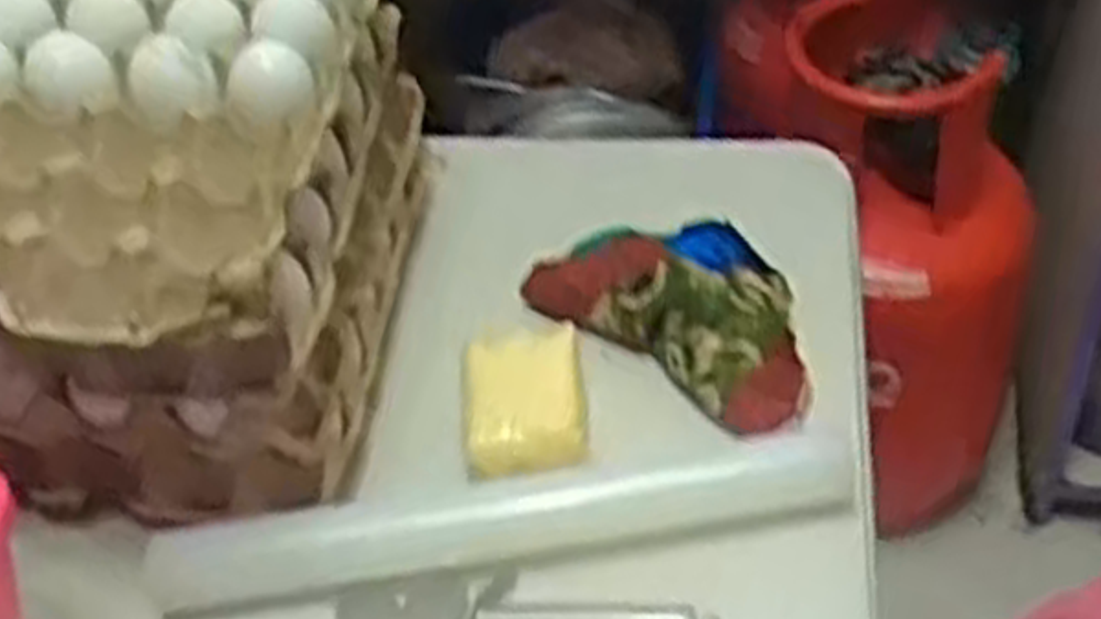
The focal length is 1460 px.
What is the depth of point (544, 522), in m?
0.696
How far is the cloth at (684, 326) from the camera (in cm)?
80.7
